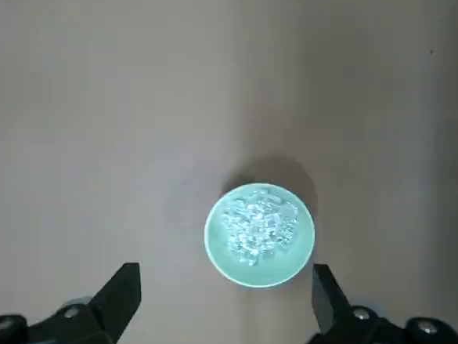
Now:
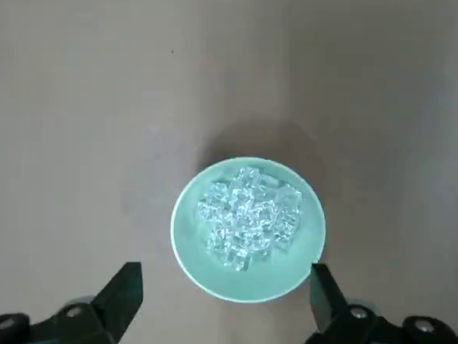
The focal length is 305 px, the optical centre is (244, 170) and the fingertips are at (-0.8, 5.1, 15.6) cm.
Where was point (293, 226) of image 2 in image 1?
[291, 233]
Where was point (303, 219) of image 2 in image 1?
[298, 227]
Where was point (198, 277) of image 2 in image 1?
[223, 268]
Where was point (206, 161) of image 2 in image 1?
[228, 184]
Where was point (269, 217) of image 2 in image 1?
[274, 225]
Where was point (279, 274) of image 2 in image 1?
[281, 267]
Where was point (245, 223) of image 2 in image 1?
[257, 230]
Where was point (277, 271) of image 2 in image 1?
[279, 265]
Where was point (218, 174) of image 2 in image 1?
[237, 194]
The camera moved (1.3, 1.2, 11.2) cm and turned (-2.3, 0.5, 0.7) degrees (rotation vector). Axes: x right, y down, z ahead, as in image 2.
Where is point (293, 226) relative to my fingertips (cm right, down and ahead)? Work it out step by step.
In image 1: (291, 233)
Lens distortion: small
With the camera's turn undone = (291, 233) rotated by (2.3, -0.5, -0.7) degrees = (289, 220)
Disparity in y = 220 - 226 = -6 px, too small to triangulate
Depth ≈ 28.8 cm
Right of the camera = (x - centre x) · depth / focal length = (293 - 244) · 28.8 / 305 = 4.6 cm
Down from the camera = (y - centre y) · depth / focal length = (226 - 170) · 28.8 / 305 = 5.3 cm
Offset = (right, down, depth) - fingertips = (4.6, 5.3, 28.8) - (-0.8, 5.1, 15.6) = (5.4, 0.2, 13.2) cm
Is that point where the fingertips would close? no
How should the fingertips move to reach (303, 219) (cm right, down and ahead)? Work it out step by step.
In image 1: (298, 227)
Lens distortion: small
With the camera's turn undone = (298, 227) rotated by (2.3, -0.5, -0.7) degrees = (296, 214)
Disparity in x = 296 - 303 = -7 px, too small to triangulate
Depth ≈ 28.1 cm
Right of the camera = (x - centre x) · depth / focal length = (303 - 244) · 28.1 / 305 = 5.4 cm
Down from the camera = (y - centre y) · depth / focal length = (219 - 170) · 28.1 / 305 = 4.5 cm
Offset = (right, down, depth) - fingertips = (5.4, 4.5, 28.1) - (-0.8, 5.1, 15.6) = (6.2, -0.6, 12.5) cm
Is that point where the fingertips would close? no
